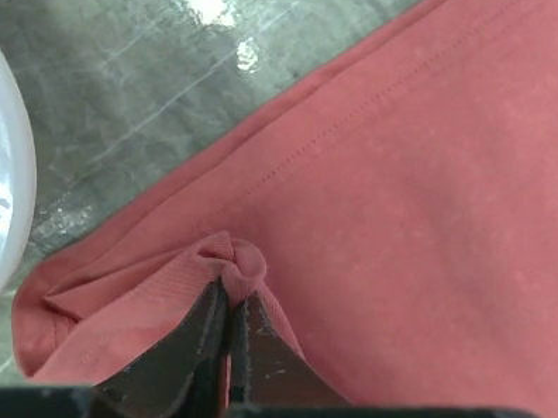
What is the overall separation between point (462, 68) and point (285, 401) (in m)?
0.16

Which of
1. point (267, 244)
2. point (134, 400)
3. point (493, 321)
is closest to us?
point (134, 400)

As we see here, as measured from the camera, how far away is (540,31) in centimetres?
20.0

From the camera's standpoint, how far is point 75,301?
19.0 centimetres

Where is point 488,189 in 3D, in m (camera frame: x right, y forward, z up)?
(0.079, 0.212, 0.007)

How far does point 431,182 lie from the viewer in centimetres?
20.8

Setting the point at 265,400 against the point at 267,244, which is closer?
the point at 265,400

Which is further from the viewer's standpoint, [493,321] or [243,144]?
[493,321]

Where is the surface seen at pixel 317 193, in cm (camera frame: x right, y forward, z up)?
(1.4, 20.2, 0.6)

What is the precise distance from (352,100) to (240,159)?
1.75 inches

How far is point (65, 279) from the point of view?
0.627 feet

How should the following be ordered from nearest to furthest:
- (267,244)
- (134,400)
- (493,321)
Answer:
(134,400) → (267,244) → (493,321)

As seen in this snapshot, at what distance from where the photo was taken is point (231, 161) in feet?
0.64

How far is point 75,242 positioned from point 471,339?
16.2 cm

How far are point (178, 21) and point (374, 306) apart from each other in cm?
12.7

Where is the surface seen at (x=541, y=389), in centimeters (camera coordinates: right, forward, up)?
(11.5, 24.0, -7.9)

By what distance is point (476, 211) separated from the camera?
214mm

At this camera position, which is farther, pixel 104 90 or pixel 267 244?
pixel 267 244

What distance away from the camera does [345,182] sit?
0.666 feet

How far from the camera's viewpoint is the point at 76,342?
184 mm

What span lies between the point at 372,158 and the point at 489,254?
0.06 metres

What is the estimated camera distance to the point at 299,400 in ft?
0.25

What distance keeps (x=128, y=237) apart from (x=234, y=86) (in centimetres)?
6.4
